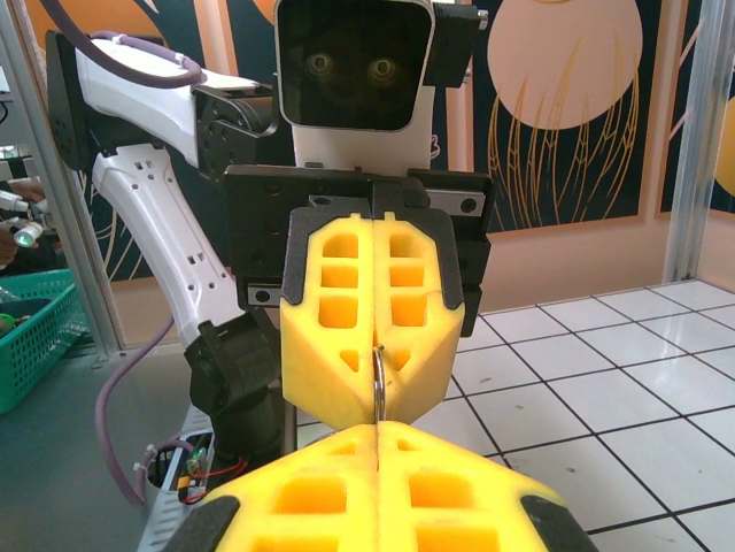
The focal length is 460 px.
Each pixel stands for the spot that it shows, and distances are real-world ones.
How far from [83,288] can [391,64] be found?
705 mm

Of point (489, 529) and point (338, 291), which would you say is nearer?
point (489, 529)

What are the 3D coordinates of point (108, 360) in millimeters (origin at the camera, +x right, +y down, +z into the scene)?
(-401, 123, 698)

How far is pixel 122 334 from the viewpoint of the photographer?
73.1cm

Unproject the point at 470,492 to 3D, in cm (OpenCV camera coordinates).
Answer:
(1.6, 3.2, 6.9)

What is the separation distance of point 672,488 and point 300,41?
0.45 meters

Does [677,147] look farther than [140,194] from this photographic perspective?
Yes

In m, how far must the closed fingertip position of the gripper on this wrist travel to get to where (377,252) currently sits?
0.06

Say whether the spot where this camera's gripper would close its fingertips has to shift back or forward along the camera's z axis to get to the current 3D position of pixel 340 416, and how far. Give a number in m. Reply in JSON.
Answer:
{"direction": "forward", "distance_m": 0.018}

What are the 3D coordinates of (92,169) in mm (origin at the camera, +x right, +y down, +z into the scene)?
(-257, -104, 420)

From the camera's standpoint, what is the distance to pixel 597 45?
0.71m

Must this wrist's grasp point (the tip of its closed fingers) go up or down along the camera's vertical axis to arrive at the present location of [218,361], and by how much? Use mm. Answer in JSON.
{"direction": "down", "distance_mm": 36}

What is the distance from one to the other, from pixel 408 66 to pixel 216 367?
0.33 m

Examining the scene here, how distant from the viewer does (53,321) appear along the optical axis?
675 millimetres

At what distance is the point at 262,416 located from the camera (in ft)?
1.44

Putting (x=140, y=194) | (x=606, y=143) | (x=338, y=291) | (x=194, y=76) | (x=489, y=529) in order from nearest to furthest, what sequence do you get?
(x=489, y=529), (x=338, y=291), (x=194, y=76), (x=140, y=194), (x=606, y=143)

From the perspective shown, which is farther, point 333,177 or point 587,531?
point 587,531

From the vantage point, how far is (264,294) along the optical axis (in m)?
0.18

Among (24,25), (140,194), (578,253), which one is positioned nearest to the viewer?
(140,194)

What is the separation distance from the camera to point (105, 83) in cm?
36.1

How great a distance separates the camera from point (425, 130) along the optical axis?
16.7 cm

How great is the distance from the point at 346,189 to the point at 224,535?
0.405 ft

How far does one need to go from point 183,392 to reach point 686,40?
3.064ft

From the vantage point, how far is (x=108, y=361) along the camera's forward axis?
0.69 m

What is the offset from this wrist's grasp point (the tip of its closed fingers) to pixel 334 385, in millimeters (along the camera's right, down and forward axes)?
(-10, -9, 15)

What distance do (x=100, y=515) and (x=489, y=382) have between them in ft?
1.42

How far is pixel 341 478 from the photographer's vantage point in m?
0.07
